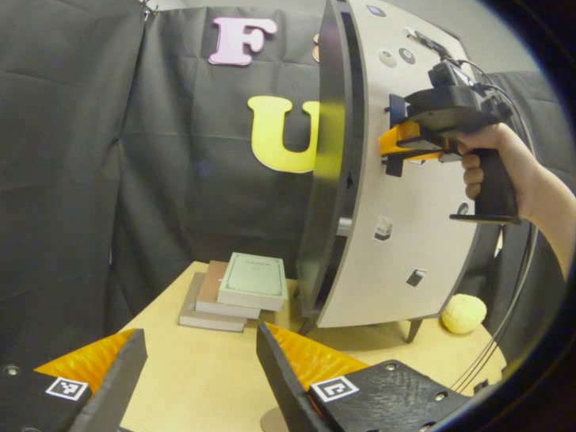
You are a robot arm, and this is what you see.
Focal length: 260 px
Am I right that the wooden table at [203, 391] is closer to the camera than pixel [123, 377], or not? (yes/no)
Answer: No.
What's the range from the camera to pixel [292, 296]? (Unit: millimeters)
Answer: Maybe 853 mm.
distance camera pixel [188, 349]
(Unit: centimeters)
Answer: I'd say 48.4 cm.
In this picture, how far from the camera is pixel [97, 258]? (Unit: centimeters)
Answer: Maybe 75.7 cm.
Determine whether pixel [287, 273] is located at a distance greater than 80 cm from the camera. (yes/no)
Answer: Yes.
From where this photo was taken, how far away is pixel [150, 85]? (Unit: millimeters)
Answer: I'd estimate 804 mm.
